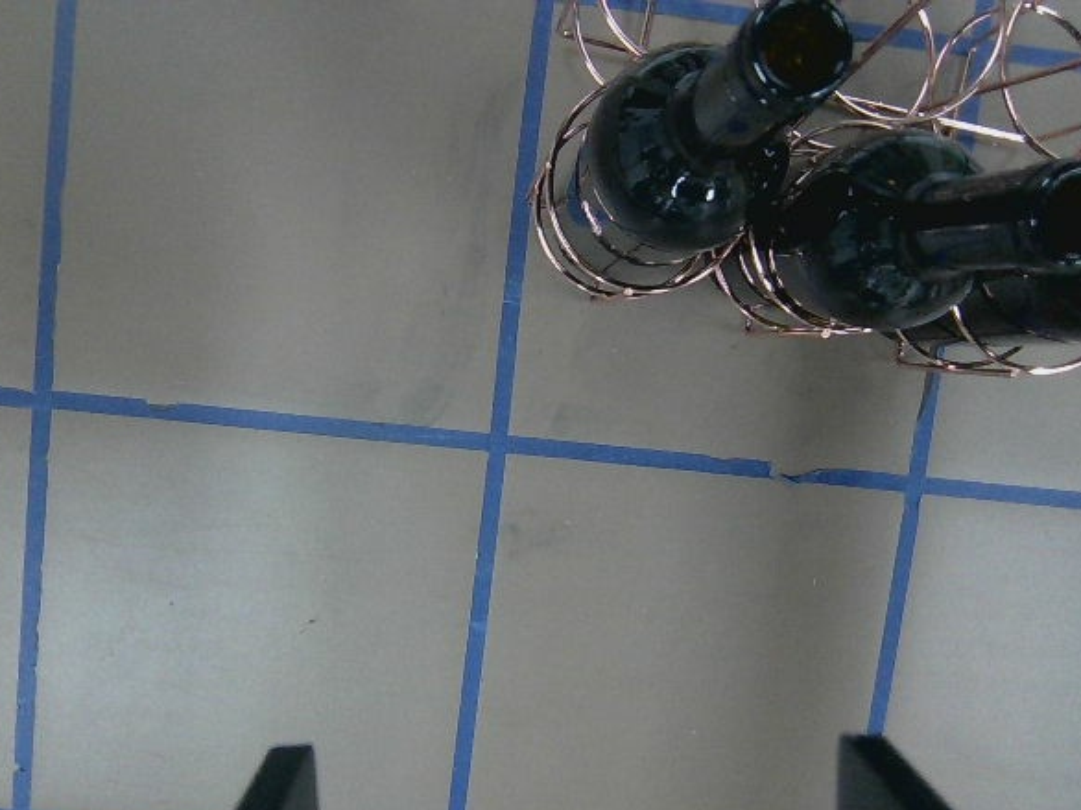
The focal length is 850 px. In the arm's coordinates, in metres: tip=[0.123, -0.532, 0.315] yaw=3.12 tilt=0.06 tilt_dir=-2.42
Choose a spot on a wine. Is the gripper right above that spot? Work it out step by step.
Wine: pixel (882, 238)
Where the gripper would land: (507, 518)
Error right in the picture ≈ 0.123 m
Error up in the picture ≈ 0.119 m
Picture right, in the arm's axes = (cos(yaw), sin(yaw)) = (cos(3.12), sin(3.12)) = (-1.000, 0.022)
Picture up, in the arm's axes = (-sin(yaw), cos(yaw)) = (-0.022, -1.000)
Move = error right × picture right + error up × picture up = 0.123 × (-1.000, 0.022) + 0.119 × (-0.022, -1.000) = (-0.126, -0.116) m
New position = tip + move = (0.123, -0.532) + (-0.126, -0.116) = (-0.003, -0.648) m
Length of the move = √((-0.126)² + (-0.116)²) = 0.171 m
Lined up (within 0.02 m)? 0.171 ≥ 0.02, so no
